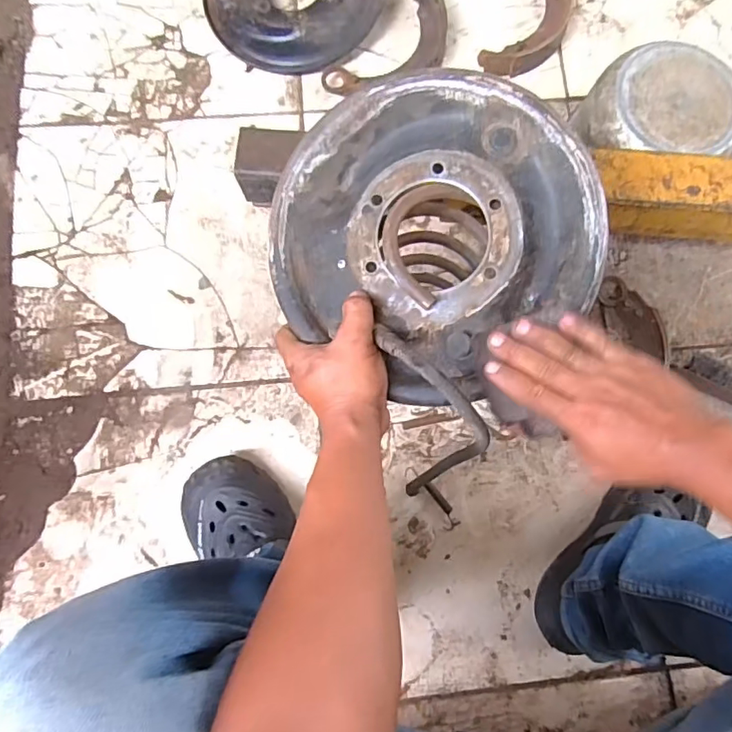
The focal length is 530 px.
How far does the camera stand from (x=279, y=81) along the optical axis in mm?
814

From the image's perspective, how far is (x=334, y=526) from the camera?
31.9cm

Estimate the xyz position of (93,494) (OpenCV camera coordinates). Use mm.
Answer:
(-335, 163, 701)

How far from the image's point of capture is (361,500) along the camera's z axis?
0.337 meters

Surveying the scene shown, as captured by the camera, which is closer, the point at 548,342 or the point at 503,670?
the point at 548,342

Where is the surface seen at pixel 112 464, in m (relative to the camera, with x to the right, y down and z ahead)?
(-0.316, 0.128, 0.713)

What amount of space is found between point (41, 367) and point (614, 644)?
2.544 ft

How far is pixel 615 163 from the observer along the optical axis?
589 mm

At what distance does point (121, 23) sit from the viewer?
84.8cm

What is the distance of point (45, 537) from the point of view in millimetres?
696

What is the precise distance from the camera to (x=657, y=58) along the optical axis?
2.154 ft

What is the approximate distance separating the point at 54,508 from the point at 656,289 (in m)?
0.851

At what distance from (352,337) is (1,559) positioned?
577mm

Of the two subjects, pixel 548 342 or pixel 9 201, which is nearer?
pixel 548 342

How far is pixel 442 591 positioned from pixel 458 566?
0.037m

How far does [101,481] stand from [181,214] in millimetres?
373

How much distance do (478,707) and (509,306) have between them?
0.499 m

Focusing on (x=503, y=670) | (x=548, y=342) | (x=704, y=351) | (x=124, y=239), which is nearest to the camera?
(x=548, y=342)

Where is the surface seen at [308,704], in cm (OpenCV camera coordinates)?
(-2.5, 15.5, 24.2)

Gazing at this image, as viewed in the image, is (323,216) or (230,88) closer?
(323,216)

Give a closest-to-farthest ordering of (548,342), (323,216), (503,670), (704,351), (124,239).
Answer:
(548,342), (323,216), (503,670), (704,351), (124,239)

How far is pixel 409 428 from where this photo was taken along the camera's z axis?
697 millimetres

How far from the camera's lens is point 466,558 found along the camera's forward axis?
2.154 feet
